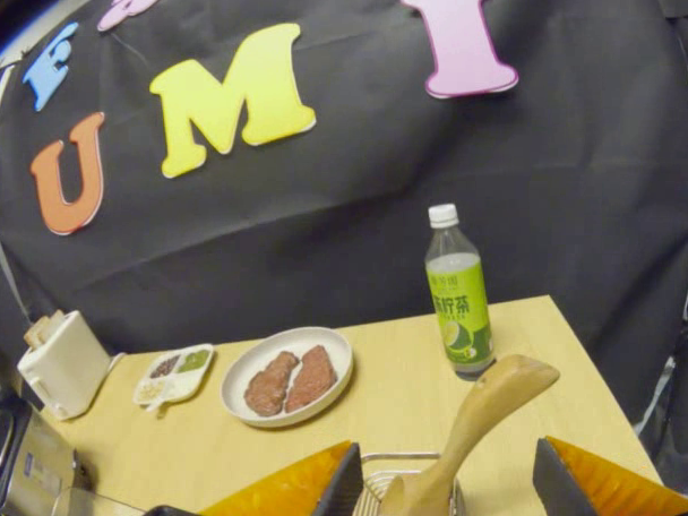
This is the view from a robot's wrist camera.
> What's the camera depth reading for the point at (413, 235) (m)? Answer in JSON.
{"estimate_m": 0.666}
> What's the camera depth reading for the point at (394, 105) (m)? Answer in JSON.
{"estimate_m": 0.603}
> What's the camera depth reading for the point at (147, 232) (m)? Answer in JSON.
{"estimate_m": 0.747}
> What's the camera depth reading for the point at (287, 188) (m)? Answer in JSON.
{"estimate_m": 0.686}
> What's the camera depth reading for the point at (421, 403) (m)? Answer in JSON.
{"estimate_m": 0.377}
> What's the camera depth reading for the point at (615, 285) (m)? Answer in JSON.
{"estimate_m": 0.578}
> How far away does the point at (510, 319) sit from the point where this was shot (m)? Answer in JSON.
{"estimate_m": 0.480}
> The point at (615, 285) from the point at (147, 232), distance (m)? Answer in JSON.
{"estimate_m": 1.021}
